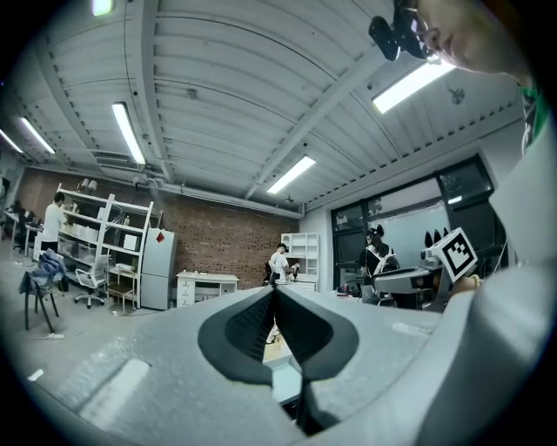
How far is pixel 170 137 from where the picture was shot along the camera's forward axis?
1.609 metres

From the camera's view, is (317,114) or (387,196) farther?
(387,196)

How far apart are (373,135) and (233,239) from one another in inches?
143.14

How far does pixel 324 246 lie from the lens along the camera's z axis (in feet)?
10.933

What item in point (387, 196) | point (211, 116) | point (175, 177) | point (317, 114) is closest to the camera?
point (317, 114)

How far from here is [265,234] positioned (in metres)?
3.832

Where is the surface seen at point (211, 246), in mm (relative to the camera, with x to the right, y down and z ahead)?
(-1608, 626, 3023)

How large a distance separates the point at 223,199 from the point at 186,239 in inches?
51.43

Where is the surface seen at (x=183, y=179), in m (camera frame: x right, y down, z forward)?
(-2.339, -1.070, 2.829)

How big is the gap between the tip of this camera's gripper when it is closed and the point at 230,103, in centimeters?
196.8

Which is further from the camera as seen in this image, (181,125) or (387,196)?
(387,196)

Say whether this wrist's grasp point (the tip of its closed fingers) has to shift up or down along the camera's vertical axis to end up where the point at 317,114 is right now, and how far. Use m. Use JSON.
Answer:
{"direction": "up", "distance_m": 1.236}

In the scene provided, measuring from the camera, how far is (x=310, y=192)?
3366mm

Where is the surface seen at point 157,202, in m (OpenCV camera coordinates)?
(-2.890, -0.461, 2.539)

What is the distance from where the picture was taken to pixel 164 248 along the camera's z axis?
2.017 metres

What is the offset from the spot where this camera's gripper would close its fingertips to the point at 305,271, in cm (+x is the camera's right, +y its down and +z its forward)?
(81.3, 133.8, 339.2)

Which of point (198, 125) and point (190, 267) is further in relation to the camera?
point (190, 267)

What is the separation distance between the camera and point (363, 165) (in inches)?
86.93

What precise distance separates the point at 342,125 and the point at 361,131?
1.049 ft

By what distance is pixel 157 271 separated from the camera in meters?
1.876

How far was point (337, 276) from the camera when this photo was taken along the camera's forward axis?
10.431 ft

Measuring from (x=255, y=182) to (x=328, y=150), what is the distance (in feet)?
5.158

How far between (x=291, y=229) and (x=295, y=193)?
130.5 cm

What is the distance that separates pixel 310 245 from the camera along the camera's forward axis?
134.91 inches

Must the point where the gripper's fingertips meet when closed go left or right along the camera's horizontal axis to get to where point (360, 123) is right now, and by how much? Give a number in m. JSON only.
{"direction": "right", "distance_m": 1.148}

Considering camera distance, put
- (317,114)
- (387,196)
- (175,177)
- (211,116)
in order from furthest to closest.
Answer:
(175,177) > (387,196) > (211,116) > (317,114)

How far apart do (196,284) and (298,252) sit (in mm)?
2699
